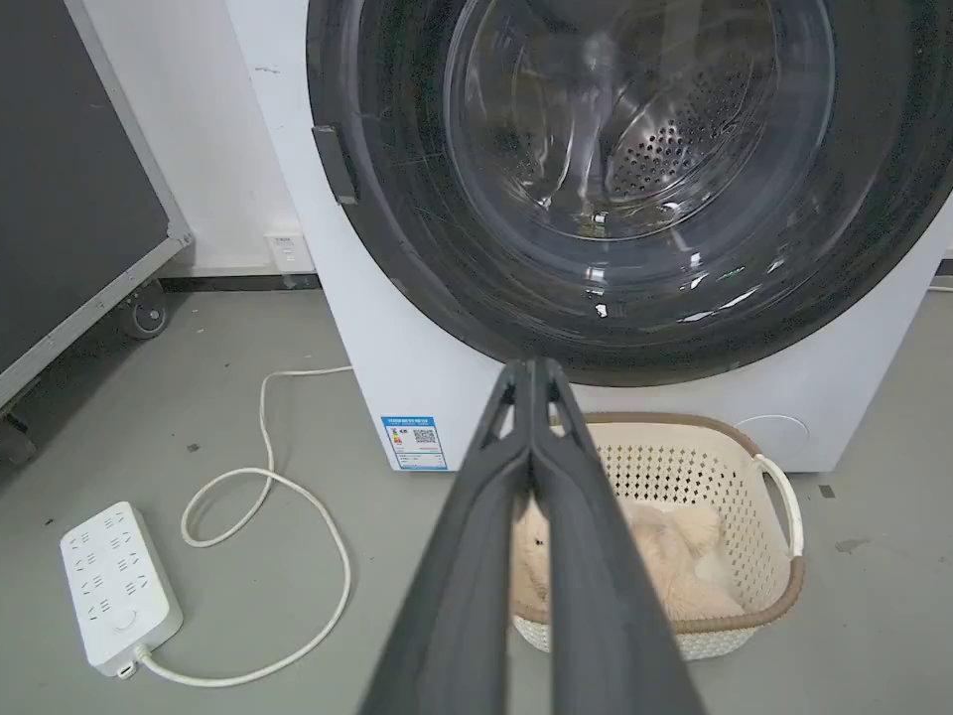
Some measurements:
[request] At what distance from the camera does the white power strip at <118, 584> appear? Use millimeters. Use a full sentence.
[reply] The white power strip at <118, 584> sits 585 millimeters from the camera.
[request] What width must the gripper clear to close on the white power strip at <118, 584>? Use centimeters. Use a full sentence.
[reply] A gripper closing on the white power strip at <118, 584> needs an opening of about 10.8 centimeters.
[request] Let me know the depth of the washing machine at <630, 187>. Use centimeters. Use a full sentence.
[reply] The distance between the lens and the washing machine at <630, 187> is 45.7 centimeters.
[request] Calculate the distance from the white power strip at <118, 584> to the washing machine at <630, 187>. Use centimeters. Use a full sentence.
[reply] The segment joining the white power strip at <118, 584> and the washing machine at <630, 187> has a length of 77.2 centimeters.
